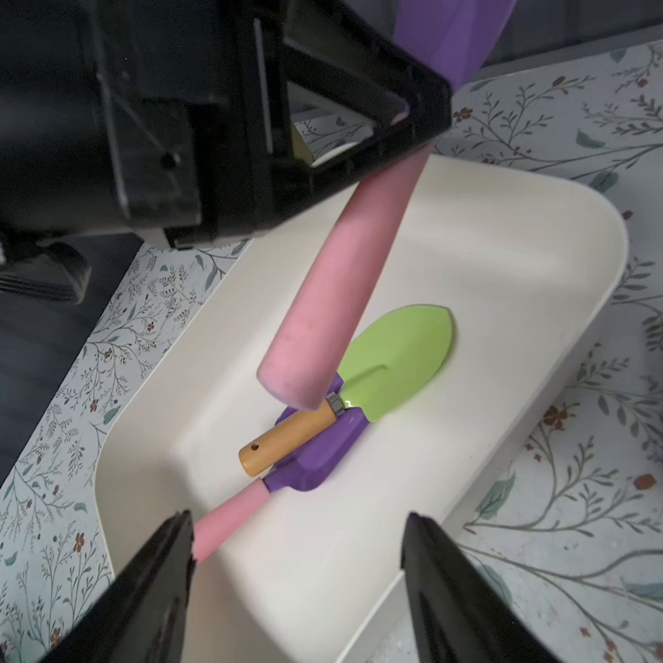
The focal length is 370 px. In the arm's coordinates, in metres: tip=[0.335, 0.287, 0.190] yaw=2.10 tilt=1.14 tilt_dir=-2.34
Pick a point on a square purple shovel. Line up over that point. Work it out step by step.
Square purple shovel: at (309, 458)
Where the gripper would land: (454, 573)
Error right in the image ~ -0.085 m
Error up in the image ~ 0.068 m
Image right, in the arm's axes = (cos(yaw), sin(yaw)) = (cos(2.10), sin(2.10)) = (-0.505, 0.863)
Image up, in the arm's axes = (-sin(yaw), cos(yaw)) = (-0.863, -0.505)
Move = error right * image right + error up * image up = -0.085 * (-0.505, 0.863) + 0.068 * (-0.863, -0.505) = (-0.016, -0.108) m
Target = tip + move = (0.335, 0.287) + (-0.016, -0.108) = (0.319, 0.179) m
Distance to move = sqrt((-0.016)**2 + (-0.108)**2) = 0.109 m
Already lined up (within 0.02 m)? 0.109 >= 0.02, so no
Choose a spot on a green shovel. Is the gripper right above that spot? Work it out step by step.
Green shovel: at (402, 356)
Where the gripper would land: (454, 573)
Error right in the image ~ -0.008 m
Error up in the image ~ 0.135 m
Image right, in the arm's axes = (cos(yaw), sin(yaw)) = (cos(2.10), sin(2.10)) = (-0.505, 0.863)
Image up, in the arm's axes = (-sin(yaw), cos(yaw)) = (-0.863, -0.505)
Move = error right * image right + error up * image up = -0.008 * (-0.505, 0.863) + 0.135 * (-0.863, -0.505) = (-0.112, -0.075) m
Target = tip + move = (0.335, 0.287) + (-0.112, -0.075) = (0.223, 0.212) m
Distance to move = sqrt((-0.112)**2 + (-0.075)**2) = 0.135 m
Lined up (within 0.02 m)? 0.135 >= 0.02, so no
